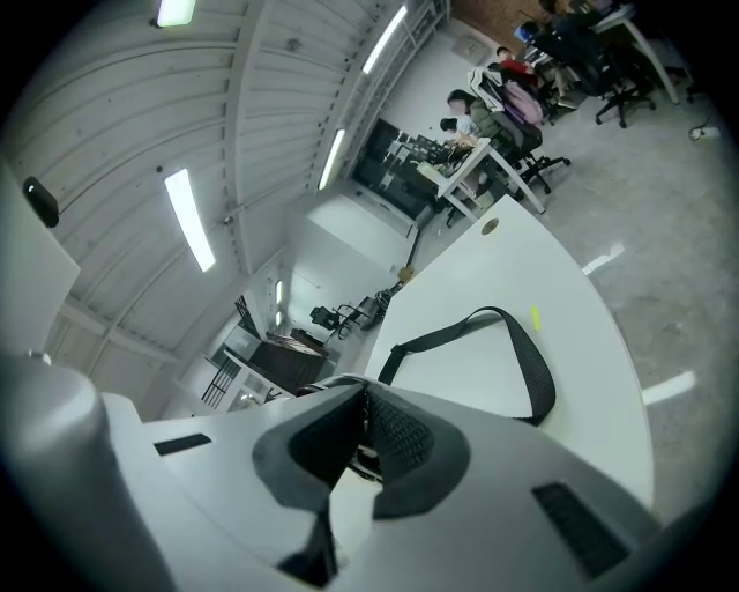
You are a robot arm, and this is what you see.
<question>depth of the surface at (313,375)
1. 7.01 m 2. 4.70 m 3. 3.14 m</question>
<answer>2.</answer>
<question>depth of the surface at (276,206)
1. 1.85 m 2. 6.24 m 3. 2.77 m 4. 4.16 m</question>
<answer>3.</answer>
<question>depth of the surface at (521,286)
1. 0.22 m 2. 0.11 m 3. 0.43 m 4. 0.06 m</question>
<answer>1.</answer>
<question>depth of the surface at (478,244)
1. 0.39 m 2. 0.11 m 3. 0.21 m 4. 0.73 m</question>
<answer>1.</answer>
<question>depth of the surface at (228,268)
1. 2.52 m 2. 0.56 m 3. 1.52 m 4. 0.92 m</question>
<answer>1.</answer>
